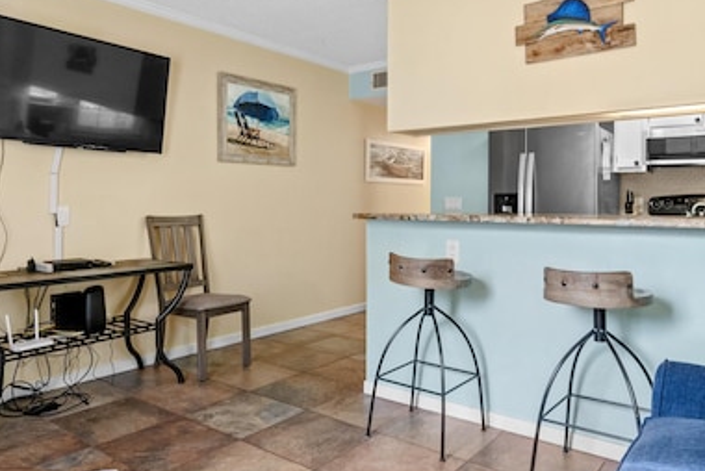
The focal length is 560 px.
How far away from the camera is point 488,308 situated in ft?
9.77

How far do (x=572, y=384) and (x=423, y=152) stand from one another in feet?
14.6

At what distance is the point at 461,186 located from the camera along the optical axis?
495cm

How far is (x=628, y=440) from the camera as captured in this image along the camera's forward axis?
2567mm

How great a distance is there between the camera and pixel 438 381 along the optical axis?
3.21 meters

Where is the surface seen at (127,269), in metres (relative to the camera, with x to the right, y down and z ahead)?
(-1.33, 0.20, 3.32)

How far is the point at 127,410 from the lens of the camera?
3.14 m

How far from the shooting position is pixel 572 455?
104 inches

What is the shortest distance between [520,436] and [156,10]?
3564mm

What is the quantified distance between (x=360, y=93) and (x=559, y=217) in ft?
11.0

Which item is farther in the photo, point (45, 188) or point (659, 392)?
point (45, 188)

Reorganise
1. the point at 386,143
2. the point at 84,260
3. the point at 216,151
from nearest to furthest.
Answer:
the point at 84,260
the point at 216,151
the point at 386,143

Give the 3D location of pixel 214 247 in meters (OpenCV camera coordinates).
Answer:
(-1.09, 0.09, 4.46)

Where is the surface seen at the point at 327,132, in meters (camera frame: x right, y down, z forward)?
(-0.24, -1.00, 5.40)

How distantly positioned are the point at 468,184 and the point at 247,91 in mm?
2039

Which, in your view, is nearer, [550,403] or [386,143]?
[550,403]

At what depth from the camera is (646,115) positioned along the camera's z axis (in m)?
2.81

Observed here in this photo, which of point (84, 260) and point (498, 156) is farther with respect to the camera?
point (498, 156)

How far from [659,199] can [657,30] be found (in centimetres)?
211

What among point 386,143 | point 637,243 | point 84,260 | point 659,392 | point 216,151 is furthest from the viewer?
point 386,143

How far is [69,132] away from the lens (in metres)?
3.38

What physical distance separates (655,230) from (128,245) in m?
3.19

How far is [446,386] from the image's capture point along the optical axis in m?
3.16
